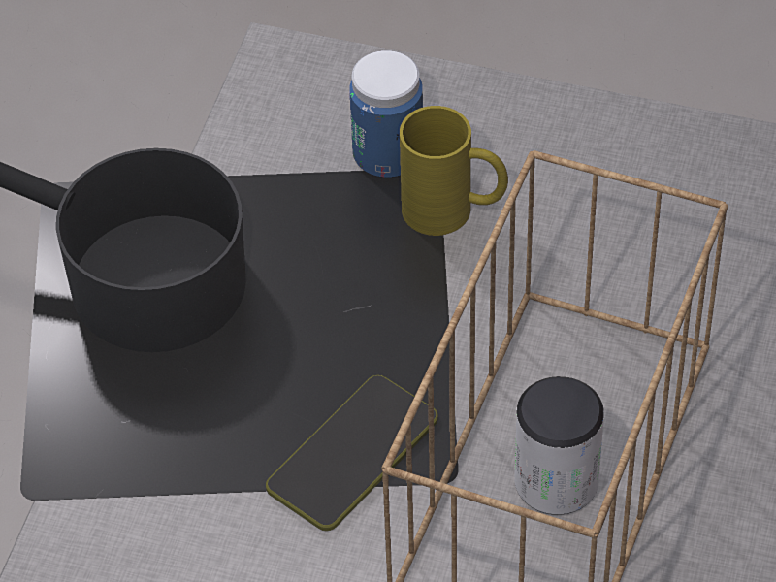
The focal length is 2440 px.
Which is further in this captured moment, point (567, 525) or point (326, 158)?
point (326, 158)

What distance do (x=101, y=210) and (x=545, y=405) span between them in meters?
0.50

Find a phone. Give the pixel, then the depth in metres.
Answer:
(347, 454), 2.165 metres

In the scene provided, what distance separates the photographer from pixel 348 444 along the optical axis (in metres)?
2.17

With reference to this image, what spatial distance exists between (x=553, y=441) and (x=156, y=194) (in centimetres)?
50.4

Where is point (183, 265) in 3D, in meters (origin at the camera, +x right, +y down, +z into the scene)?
(-0.193, -0.024, 2.311)

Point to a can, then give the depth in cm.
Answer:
[558, 444], 204.7 cm

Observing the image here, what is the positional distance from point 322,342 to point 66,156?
4.756ft

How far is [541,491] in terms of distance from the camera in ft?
6.90

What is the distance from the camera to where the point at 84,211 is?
2.29 m

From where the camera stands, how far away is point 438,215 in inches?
90.92

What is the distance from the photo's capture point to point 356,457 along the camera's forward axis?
2163 mm

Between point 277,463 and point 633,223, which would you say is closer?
point 277,463

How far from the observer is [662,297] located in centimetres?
228.0

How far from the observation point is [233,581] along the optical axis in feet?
6.88

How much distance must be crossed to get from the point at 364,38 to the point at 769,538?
1794mm

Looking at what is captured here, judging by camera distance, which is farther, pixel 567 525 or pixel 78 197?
pixel 78 197

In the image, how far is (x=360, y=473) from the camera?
2152 mm

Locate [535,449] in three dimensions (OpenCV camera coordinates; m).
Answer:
(0.125, 0.134, 2.061)
